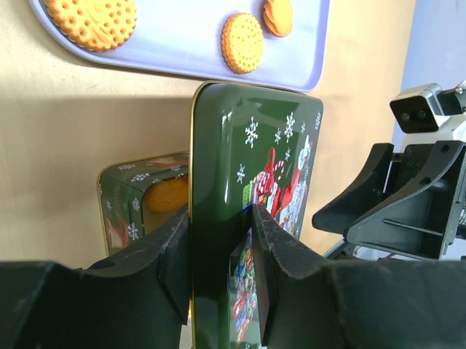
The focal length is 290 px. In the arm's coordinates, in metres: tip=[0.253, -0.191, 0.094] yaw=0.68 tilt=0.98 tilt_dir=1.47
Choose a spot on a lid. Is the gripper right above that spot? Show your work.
Lid: pixel (255, 145)
Going straight down, the gripper lands at: (223, 209)
Gap right in the picture ≈ 0.006 m
Gap up in the picture ≈ 0.034 m
Picture right, in the arm's axes = (cos(yaw), sin(yaw)) = (cos(0.68), sin(0.68)) = (0.778, 0.629)
Picture up, in the arm's axes = (-sin(yaw), cos(yaw)) = (-0.629, 0.778)
Move = gap right · picture right + gap up · picture up = 0.006 · (0.778, 0.629) + 0.034 · (-0.629, 0.778) = (-0.017, 0.030) m
New position = tip + move = (0.253, -0.191) + (-0.017, 0.030) = (0.236, -0.161) m
Length of the move = √((-0.017)² + 0.030²) = 0.034 m
Lined up (within 0.02 m)? 0.034 ≥ 0.02, so no
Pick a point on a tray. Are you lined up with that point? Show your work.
Tray: pixel (183, 54)
Going straight down, the gripper lands at: (223, 209)
Gap right in the picture ≈ 0.042 m (measured in the arm's xy plane; from this camera angle, the point appears left of the landing spot)
Gap up in the picture ≈ 0.090 m
Picture right, in the arm's axes = (cos(yaw), sin(yaw)) = (cos(0.68), sin(0.68)) = (0.778, 0.629)
Picture up, in the arm's axes = (-sin(yaw), cos(yaw)) = (-0.629, 0.778)
Move = gap right · picture right + gap up · picture up = 0.042 · (0.778, 0.629) + 0.090 · (-0.629, 0.778) = (-0.024, 0.096) m
New position = tip + move = (0.253, -0.191) + (-0.024, 0.096) = (0.229, -0.095) m
Length of the move = √((-0.024)² + 0.096²) = 0.099 m
Lined up (within 0.02 m)? 0.099 ≥ 0.02, so no
